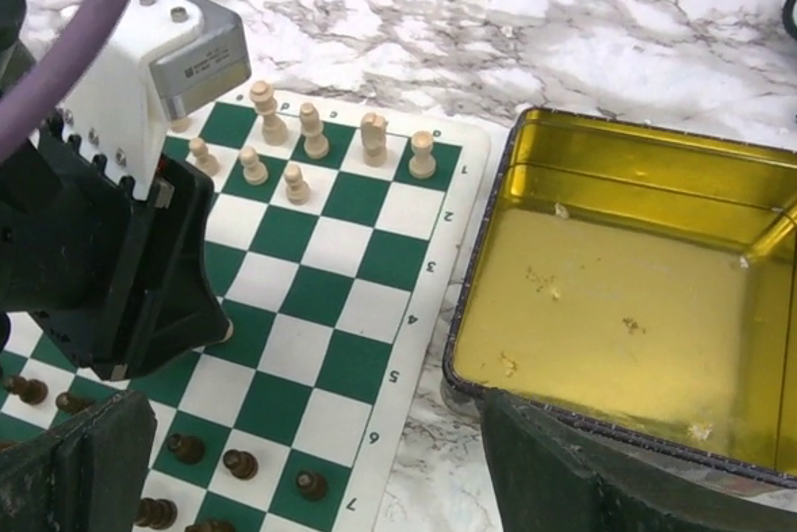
Please report the distance between the fingertips and the gold tray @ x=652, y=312. Answer in inches.

10.2

I need to line up with the board @ x=329, y=267. How far sideways? Answer in inches. Positive means right.

0.1

What's the forward offset of the board @ x=329, y=267 from the fingertips along the tool axis? Answer in inches.

7.3

